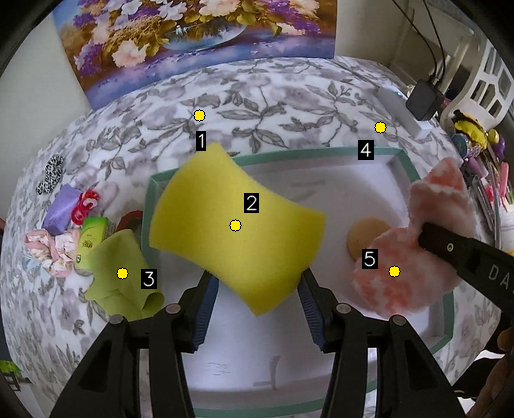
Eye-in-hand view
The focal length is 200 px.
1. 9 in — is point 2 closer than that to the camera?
yes
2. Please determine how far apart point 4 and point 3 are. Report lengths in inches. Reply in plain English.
distance from point 4 to point 3 is roughly 15.0 in
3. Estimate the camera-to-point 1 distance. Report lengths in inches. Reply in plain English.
In camera coordinates, point 1 has a depth of 9.8 in.
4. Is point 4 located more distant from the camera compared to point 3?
yes
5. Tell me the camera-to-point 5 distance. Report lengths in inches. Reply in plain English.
The depth of point 5 is 4.4 in.
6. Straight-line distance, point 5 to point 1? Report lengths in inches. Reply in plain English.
The real-world distance between point 5 and point 1 is approximately 11.6 in.
